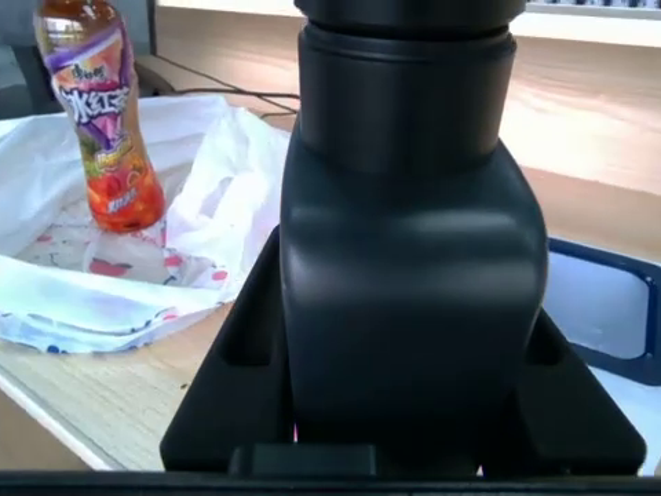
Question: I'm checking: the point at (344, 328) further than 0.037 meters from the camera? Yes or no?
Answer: Yes

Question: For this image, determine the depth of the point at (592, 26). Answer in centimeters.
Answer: 36.9 centimeters

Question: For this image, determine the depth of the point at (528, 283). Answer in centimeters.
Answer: 6.2 centimeters

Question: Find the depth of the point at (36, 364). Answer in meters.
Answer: 0.291 meters

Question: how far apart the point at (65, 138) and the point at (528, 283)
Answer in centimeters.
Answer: 46.4 centimeters

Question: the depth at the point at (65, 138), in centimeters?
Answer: 42.3 centimeters

